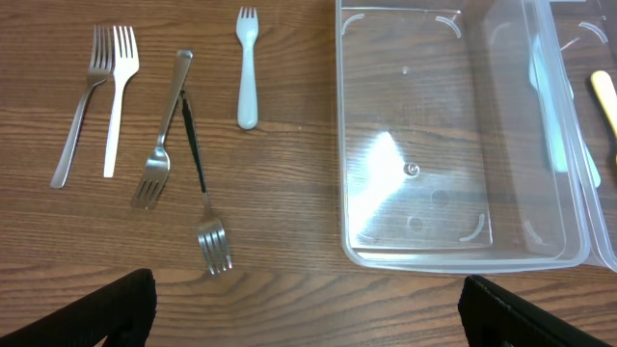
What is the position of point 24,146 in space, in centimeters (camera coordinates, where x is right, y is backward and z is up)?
(-30.1, -32.7, 2.9)

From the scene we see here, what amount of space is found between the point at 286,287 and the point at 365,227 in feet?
0.33

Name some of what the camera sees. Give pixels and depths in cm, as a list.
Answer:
- white fork (116, 96): 34.3 cm
- pale plastic fork (249, 66): 35.8 cm

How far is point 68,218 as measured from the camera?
1.024 feet

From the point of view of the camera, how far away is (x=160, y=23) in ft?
1.21

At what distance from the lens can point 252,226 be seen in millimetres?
319

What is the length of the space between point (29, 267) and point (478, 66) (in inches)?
20.80

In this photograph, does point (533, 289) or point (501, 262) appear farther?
point (533, 289)

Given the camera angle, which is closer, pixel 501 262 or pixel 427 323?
pixel 501 262

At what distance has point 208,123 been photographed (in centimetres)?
34.2

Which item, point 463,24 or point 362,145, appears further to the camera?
point 463,24

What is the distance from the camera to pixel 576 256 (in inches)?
8.90

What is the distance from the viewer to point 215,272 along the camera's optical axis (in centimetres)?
30.6

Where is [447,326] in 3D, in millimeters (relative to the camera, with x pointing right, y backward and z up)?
(135, -304, -148)

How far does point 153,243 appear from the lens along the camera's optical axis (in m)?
0.31

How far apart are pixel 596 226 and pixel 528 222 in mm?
98

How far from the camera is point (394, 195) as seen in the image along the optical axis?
332 millimetres

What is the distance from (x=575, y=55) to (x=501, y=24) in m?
0.10
